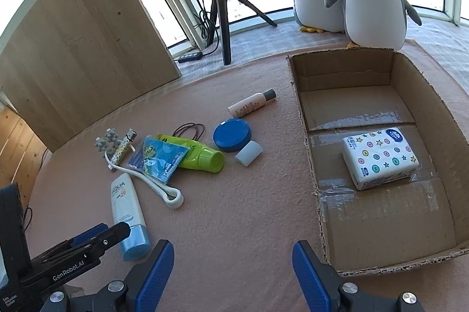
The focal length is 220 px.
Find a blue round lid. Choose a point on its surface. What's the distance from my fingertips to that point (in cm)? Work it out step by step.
Where the fingertips would meet: pixel (233, 246), depth ~ 12.9 cm
Blue round lid: pixel (231, 135), depth ~ 27.7 cm
Ahead = object depth - fingertip depth = 27.7 - 12.9 = 14.8 cm
Right of the fingertips ~ -0.1 cm
Down from the fingertips ~ -10.3 cm
Straight-line distance = sqrt(ahead**2 + right**2 + down**2) = sqrt(14.8**2 + (-0.1)**2 + (-10.3)**2) = 18.0 cm
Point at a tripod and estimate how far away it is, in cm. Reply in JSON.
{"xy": [220, 9], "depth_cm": 32.3}
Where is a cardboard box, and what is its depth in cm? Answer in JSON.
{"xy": [377, 81], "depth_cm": 23.7}
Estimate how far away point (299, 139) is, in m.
0.253
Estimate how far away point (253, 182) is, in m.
0.248
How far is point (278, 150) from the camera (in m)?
0.256
